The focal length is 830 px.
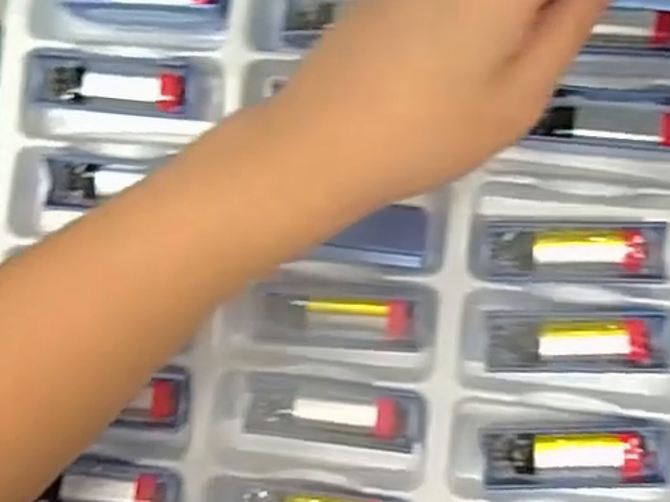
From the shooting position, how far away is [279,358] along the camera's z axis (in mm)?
389

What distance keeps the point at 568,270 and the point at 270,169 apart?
0.16 metres

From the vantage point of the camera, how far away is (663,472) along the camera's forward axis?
0.37 m

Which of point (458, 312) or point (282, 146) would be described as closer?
point (282, 146)

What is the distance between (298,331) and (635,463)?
161 mm

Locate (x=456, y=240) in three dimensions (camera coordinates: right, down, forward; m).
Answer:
(0.056, -0.005, 0.384)

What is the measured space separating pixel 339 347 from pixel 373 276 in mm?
37

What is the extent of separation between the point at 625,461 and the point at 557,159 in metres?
0.14

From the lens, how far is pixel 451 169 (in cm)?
28.6

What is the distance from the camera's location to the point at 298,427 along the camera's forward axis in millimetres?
387

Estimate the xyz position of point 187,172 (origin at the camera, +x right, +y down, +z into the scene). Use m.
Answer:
(-0.052, -0.028, 0.290)

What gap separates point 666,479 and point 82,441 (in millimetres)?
249

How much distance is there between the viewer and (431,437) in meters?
0.38

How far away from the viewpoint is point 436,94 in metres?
0.27

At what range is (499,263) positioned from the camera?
383mm

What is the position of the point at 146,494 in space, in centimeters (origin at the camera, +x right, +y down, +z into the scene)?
(-9.0, 11.7, 39.9)

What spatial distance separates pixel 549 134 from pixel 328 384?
155 mm

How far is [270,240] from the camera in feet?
0.96

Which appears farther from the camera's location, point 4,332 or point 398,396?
point 398,396

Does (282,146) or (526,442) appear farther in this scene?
(526,442)

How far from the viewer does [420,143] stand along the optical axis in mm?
276
